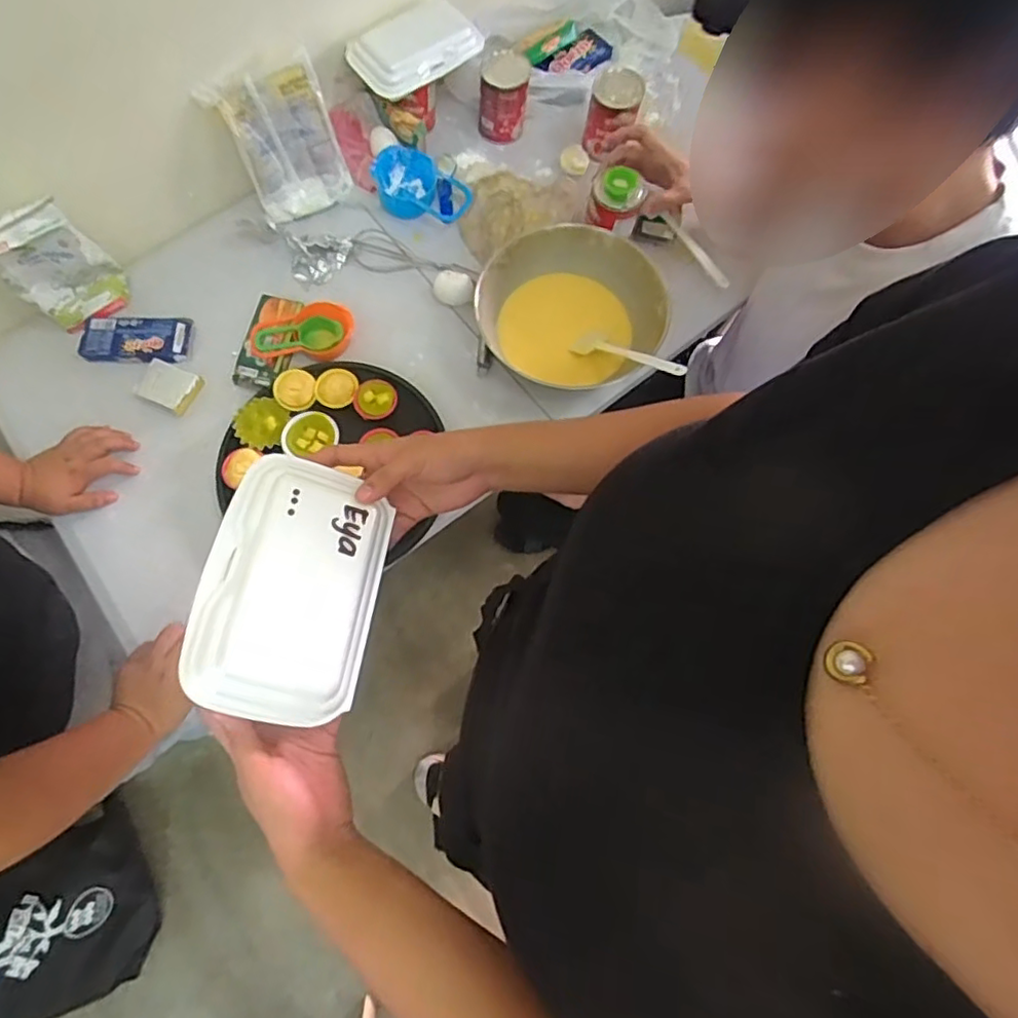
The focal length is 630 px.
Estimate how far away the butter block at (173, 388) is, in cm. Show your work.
Endpoints: (142, 374), (195, 398)
True span: about 7.8 cm
Span in the image = sqrt((195 - 142)^2 + (398 - 374)^2) = 58 px
Distance = focal length * true span / span in the image = 630 * 7.8 / 58 = 84.7 cm
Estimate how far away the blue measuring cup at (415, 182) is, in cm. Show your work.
Endpoints: (376, 189), (470, 189)
True span: about 13.8 cm
Span in the image = 470 - 376 = 94 px
Distance = focal length * true span / span in the image = 630 * 13.8 / 94 = 92.5 cm
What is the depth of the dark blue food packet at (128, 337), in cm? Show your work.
Endpoints: (80, 338), (191, 340)
True span: about 15.1 cm
Span in the image = sqrt((191 - 80)^2 + (340 - 338)^2) = 111 px
Distance = focal length * true span / span in the image = 630 * 15.1 / 111 = 85.7 cm
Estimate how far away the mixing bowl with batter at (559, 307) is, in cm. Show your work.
Endpoints: (474, 307), (670, 307)
True span: about 25.6 cm
Span in the image = 670 - 474 = 196 px
Distance = focal length * true span / span in the image = 630 * 25.6 / 196 = 82.3 cm
